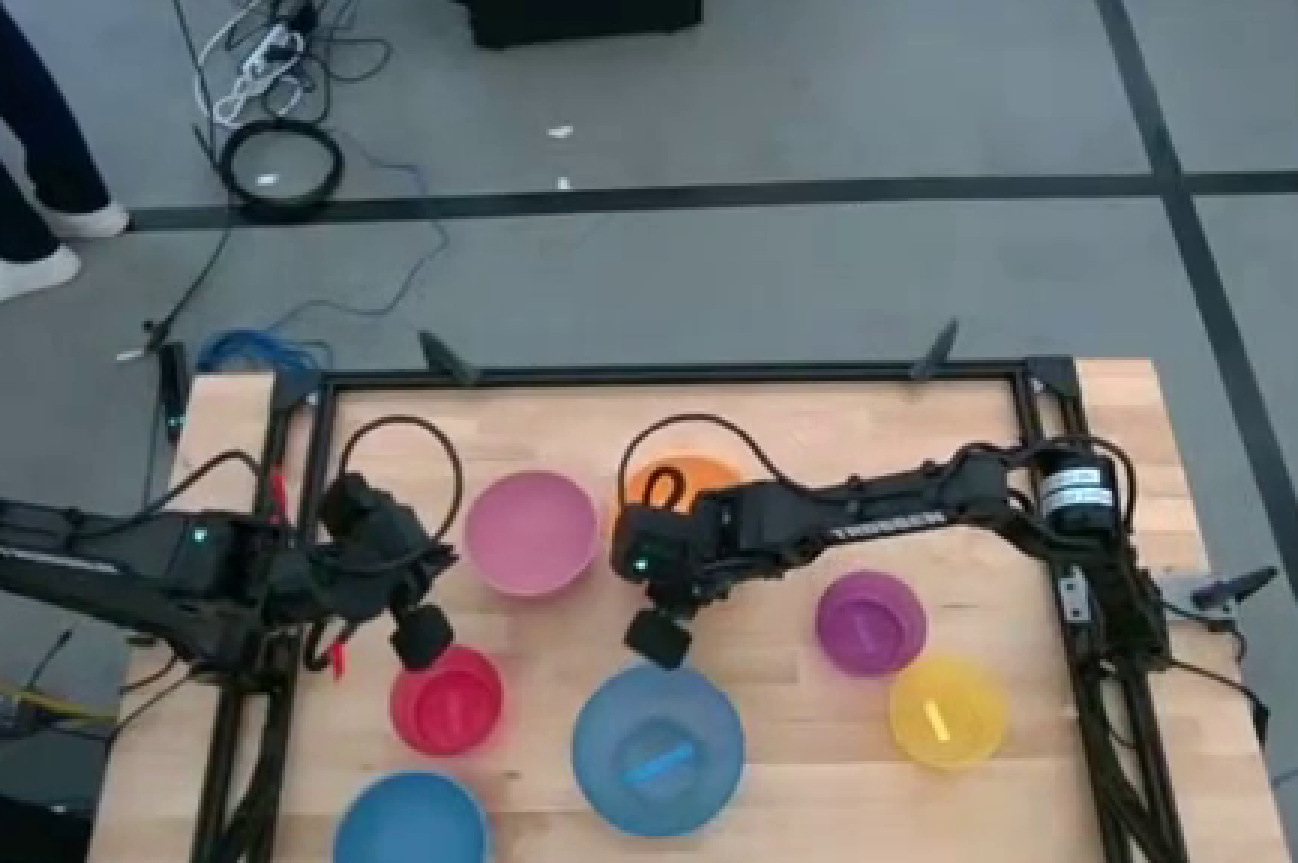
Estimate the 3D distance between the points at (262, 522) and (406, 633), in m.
0.16
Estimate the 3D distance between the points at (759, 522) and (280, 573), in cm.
37.8
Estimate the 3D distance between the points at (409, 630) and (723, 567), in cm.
27.8
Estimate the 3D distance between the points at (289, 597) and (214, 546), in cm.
6.7
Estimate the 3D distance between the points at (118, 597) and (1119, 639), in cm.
92.4
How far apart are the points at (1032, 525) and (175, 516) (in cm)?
64.5
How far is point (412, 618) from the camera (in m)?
0.82
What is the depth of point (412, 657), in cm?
83.1
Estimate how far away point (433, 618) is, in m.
0.82
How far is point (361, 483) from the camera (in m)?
0.87
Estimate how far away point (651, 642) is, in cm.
92.5
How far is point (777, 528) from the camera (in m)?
0.78
